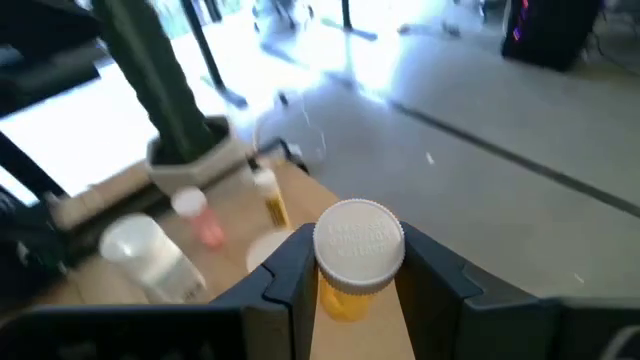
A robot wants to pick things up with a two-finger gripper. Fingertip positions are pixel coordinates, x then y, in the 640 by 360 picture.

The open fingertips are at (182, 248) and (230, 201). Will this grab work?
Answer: No

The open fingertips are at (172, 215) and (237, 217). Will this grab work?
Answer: Yes

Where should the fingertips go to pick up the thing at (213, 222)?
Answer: [[176, 221], [229, 216]]

